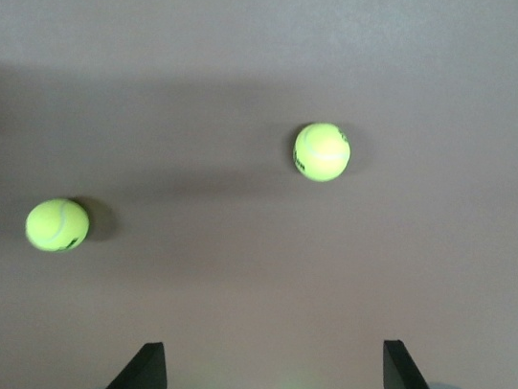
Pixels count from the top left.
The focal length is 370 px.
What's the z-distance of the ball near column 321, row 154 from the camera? 42.7 centimetres
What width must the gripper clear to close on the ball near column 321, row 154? 6.6 centimetres
